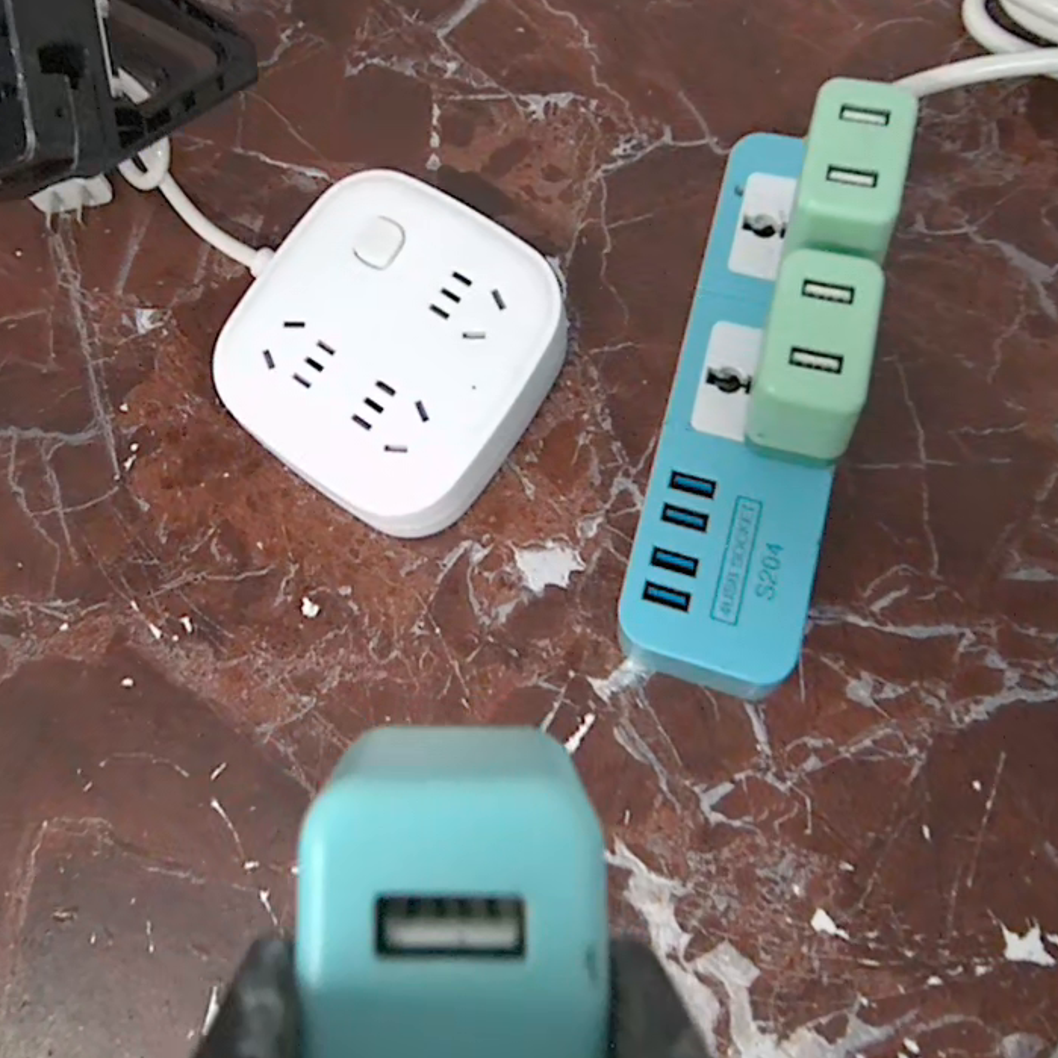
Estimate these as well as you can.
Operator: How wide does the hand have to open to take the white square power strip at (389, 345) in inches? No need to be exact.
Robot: 4 inches
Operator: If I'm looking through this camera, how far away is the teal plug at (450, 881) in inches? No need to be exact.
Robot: 3 inches
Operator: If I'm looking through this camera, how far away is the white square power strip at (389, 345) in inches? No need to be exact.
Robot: 13 inches
